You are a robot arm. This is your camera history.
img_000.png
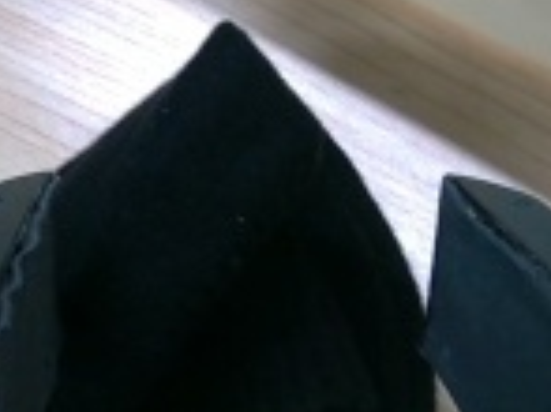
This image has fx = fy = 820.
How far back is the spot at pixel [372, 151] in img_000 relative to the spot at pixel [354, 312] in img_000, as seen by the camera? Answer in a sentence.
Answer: Taking the spot at pixel [354, 312] in img_000 as the reference, the spot at pixel [372, 151] in img_000 is farther away by 4.4cm.
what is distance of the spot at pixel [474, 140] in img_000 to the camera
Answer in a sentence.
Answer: The distance between the lens and the spot at pixel [474, 140] in img_000 is 16.4cm.
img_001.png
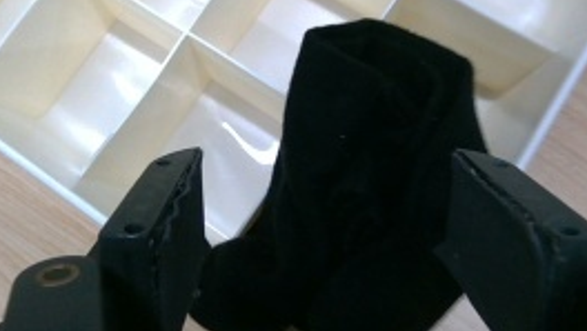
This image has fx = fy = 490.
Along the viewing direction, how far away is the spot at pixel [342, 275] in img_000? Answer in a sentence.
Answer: Along the camera's viewing axis, the spot at pixel [342, 275] in img_000 is 12.2cm out.
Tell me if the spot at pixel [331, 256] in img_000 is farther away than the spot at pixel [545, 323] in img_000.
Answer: Yes
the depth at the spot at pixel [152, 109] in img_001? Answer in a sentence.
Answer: The camera sees the spot at pixel [152, 109] in img_001 at a depth of 18.1cm.
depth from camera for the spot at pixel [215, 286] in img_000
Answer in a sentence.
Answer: The distance between the lens and the spot at pixel [215, 286] in img_000 is 13.6cm.
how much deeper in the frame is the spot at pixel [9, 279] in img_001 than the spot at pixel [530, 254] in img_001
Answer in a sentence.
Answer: The depth gap between the spot at pixel [530, 254] in img_001 and the farther spot at pixel [9, 279] in img_001 is 14.0cm.
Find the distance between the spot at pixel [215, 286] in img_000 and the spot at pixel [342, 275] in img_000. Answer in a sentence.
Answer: The vector from the spot at pixel [215, 286] in img_000 to the spot at pixel [342, 275] in img_000 has a length of 2.5cm.
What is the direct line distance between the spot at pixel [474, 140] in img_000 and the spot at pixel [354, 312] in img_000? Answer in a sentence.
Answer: The distance of the spot at pixel [474, 140] in img_000 from the spot at pixel [354, 312] in img_000 is about 5.7cm.
